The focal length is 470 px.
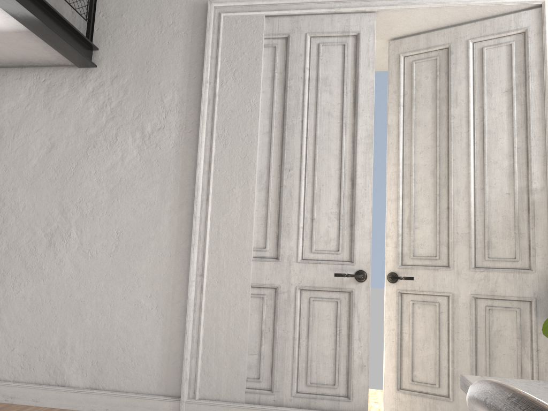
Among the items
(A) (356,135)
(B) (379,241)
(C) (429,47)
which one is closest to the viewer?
(A) (356,135)

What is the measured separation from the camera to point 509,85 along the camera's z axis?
3.19 m

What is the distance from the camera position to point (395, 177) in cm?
350

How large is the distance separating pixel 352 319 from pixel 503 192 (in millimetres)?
1299

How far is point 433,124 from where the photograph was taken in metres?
3.43

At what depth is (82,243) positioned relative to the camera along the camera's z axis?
3395 millimetres

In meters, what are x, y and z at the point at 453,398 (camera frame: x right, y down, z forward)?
(1.17, 1.23, 3.09)

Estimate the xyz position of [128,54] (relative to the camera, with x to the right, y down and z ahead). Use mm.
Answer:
(-1085, -1156, 3545)

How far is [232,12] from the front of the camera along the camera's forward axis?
3443 millimetres

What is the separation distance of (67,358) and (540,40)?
3832mm

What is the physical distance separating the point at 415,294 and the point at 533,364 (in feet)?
2.68

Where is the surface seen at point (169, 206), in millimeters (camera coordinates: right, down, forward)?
(-730, -19, 3329)

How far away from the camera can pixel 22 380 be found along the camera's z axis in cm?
332

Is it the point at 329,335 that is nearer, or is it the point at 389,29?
the point at 329,335

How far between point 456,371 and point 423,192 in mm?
1218

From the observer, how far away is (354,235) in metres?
3.13

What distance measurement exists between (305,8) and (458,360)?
2618mm

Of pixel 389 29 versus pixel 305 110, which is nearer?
pixel 305 110

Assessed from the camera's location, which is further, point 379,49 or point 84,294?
point 379,49

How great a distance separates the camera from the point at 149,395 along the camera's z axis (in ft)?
10.3

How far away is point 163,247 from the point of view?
130 inches

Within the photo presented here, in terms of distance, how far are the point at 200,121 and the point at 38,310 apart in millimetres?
1768

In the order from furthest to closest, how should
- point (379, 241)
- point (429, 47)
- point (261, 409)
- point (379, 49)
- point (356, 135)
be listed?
1. point (379, 241)
2. point (379, 49)
3. point (429, 47)
4. point (356, 135)
5. point (261, 409)
